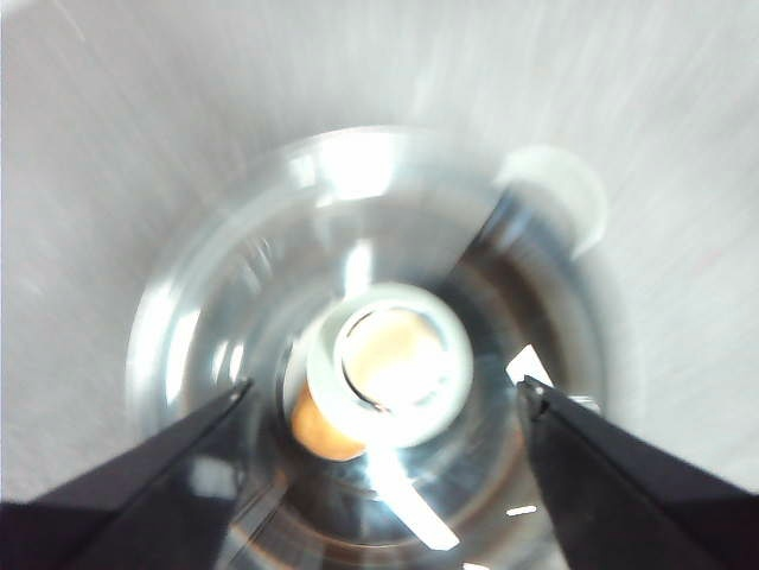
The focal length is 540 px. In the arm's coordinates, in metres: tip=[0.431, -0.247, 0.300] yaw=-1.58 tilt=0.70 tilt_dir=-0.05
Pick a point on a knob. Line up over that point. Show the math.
Knob: at (387, 379)
Where the gripper would land: (380, 429)
Error right in the image ≈ 0.002 m
Error up in the image ≈ 0.019 m
Image right, in the arm's axes = (cos(yaw), sin(yaw)) = (cos(-1.58), sin(-1.58)) = (-0.009, -1.000)
Image up, in the arm's axes = (-sin(yaw), cos(yaw)) = (1.000, -0.009)
Move = error right * image right + error up * image up = 0.002 * (-0.009, -1.000) + 0.019 * (1.000, -0.009) = (0.019, -0.002) m
Goal = tip + move = (0.431, -0.247) + (0.019, -0.002) = (0.450, -0.249) m
Length of the move = sqrt(0.019^2 + (-0.002)^2) = 0.019 m
Lined up to begin with (within 0.02 m)? 0.019 < 0.02, so yes
